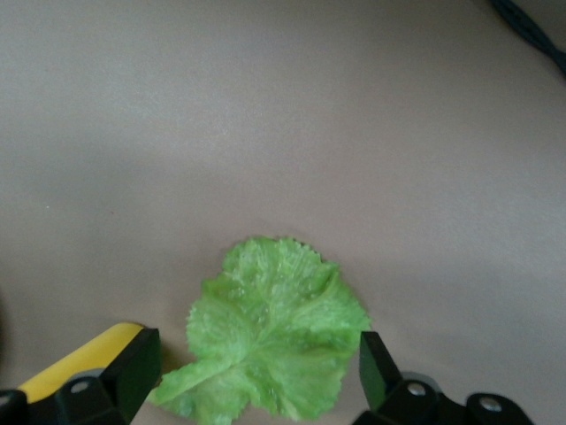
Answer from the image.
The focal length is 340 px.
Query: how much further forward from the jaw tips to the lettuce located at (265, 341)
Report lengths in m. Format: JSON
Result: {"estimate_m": 0.067}
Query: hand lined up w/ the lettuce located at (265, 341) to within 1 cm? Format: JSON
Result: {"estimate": false}
